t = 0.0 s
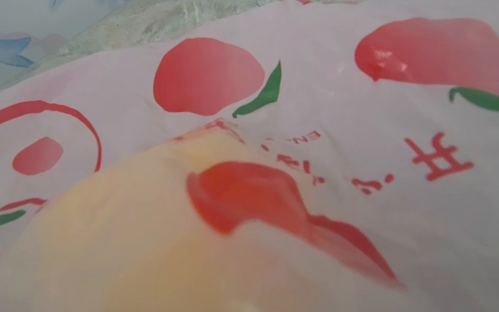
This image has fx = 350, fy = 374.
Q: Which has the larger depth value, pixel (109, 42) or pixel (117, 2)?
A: pixel (117, 2)
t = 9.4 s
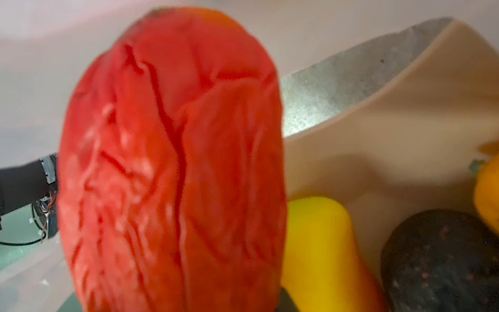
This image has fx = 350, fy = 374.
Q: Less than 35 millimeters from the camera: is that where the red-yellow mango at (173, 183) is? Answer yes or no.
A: No
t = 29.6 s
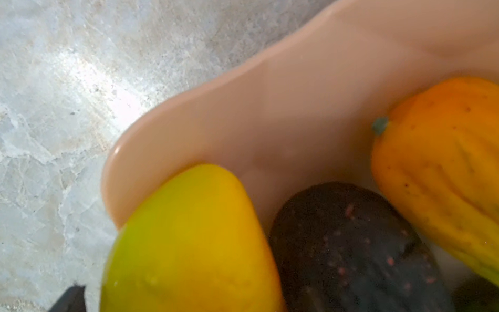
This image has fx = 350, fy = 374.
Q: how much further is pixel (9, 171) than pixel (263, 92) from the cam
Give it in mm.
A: 71
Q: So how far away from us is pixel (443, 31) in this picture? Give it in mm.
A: 98
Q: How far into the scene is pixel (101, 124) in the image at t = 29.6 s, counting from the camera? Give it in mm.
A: 155
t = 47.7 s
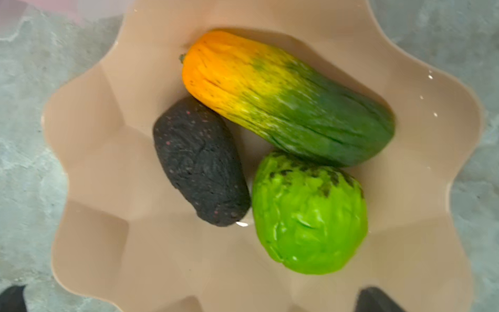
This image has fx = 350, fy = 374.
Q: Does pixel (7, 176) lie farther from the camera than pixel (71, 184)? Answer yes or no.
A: Yes
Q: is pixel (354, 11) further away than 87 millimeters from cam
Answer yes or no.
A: Yes
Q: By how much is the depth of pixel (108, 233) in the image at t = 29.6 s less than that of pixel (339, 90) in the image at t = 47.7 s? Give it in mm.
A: 35
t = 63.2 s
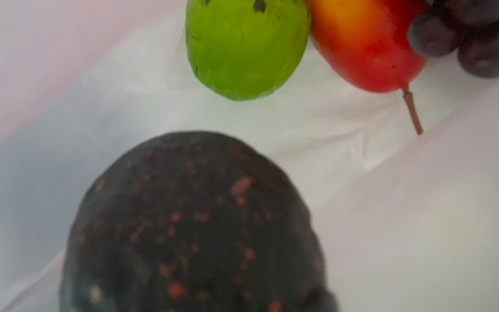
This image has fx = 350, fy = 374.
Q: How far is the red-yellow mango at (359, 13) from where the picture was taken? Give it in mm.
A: 166
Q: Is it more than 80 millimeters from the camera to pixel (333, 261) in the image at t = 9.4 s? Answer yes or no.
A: Yes
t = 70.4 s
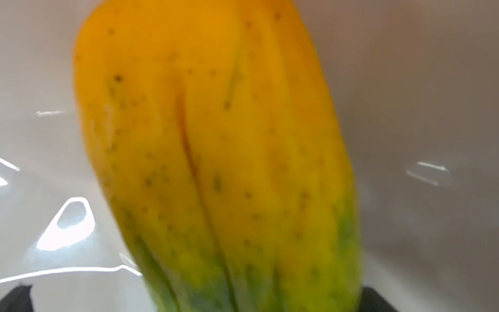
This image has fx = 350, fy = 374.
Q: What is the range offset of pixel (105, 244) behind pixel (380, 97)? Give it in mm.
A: 47
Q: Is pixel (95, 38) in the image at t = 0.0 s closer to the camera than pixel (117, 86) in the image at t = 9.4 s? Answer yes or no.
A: No
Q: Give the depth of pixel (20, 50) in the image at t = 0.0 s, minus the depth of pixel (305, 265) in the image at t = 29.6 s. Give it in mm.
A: 359
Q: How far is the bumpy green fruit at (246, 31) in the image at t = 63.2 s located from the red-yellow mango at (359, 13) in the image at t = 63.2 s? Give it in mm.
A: 52
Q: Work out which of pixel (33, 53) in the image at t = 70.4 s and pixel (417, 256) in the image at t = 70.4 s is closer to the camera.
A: pixel (33, 53) in the image at t = 70.4 s
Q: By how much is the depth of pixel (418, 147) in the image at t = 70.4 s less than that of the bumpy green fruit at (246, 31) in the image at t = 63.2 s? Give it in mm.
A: 82
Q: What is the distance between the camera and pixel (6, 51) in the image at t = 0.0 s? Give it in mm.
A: 457
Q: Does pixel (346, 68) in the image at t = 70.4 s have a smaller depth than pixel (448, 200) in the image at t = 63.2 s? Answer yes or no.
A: Yes
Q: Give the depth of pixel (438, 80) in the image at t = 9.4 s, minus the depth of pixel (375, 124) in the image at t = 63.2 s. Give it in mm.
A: -107
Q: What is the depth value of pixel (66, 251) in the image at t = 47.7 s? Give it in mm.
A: 223
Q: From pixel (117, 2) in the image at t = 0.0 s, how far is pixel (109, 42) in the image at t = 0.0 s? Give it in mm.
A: 170
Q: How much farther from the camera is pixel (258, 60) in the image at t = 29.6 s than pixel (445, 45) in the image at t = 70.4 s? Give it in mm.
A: 24
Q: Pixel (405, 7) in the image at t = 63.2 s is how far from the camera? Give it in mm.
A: 161
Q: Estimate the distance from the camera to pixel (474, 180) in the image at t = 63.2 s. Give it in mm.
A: 210
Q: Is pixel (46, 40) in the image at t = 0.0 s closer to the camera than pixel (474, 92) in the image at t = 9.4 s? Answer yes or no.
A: No
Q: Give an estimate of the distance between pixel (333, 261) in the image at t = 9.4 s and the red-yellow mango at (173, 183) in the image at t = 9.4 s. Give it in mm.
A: 84
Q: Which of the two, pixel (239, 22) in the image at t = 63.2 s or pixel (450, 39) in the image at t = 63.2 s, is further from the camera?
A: pixel (239, 22) in the image at t = 63.2 s
